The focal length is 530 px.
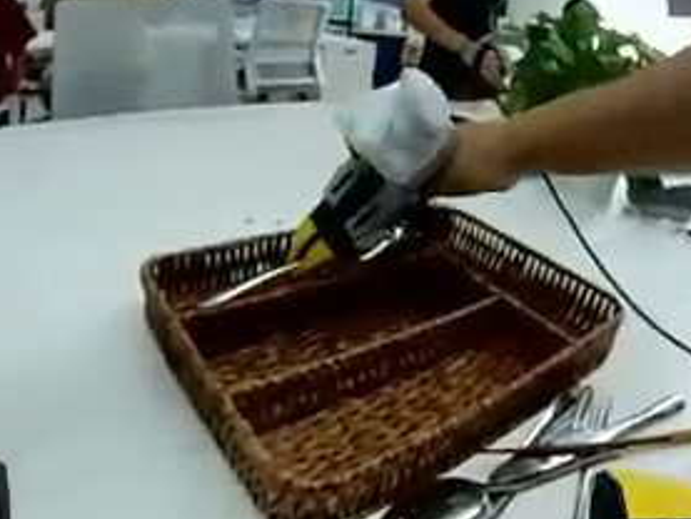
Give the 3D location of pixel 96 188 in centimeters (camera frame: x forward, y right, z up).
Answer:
(64.4, -33.2, 9.1)

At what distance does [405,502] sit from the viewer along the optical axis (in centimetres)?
29.2

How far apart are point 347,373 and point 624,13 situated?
17.289 feet

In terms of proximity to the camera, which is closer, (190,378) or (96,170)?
(190,378)

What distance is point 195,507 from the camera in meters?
0.272

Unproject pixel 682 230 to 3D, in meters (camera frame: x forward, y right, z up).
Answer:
(0.768, 0.575, 0.036)

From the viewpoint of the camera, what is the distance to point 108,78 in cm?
110.3

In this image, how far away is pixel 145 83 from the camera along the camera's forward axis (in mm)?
1153

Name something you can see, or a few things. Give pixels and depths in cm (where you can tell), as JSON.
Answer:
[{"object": "wicker basket", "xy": [303, 470]}, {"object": "white table", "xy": [53, 320], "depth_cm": 39.5}]

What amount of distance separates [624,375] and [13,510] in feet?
1.574

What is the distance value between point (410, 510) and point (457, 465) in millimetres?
54

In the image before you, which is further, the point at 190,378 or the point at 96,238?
the point at 96,238

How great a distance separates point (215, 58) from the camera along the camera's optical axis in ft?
4.034

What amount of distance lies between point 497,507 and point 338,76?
9.245 ft

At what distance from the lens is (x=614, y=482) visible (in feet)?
0.314

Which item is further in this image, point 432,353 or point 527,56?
point 527,56

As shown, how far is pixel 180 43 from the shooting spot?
1177 mm

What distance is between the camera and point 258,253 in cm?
47.1
